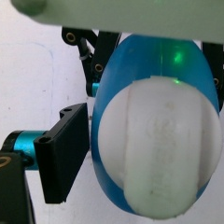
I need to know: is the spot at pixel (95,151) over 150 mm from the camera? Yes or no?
no
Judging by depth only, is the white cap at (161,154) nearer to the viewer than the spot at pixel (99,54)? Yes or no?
yes
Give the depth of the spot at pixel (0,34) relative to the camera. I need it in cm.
34.3 cm
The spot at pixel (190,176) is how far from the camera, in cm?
5.8 cm
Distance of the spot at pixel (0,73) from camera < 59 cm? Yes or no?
yes
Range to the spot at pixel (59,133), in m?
0.080 m
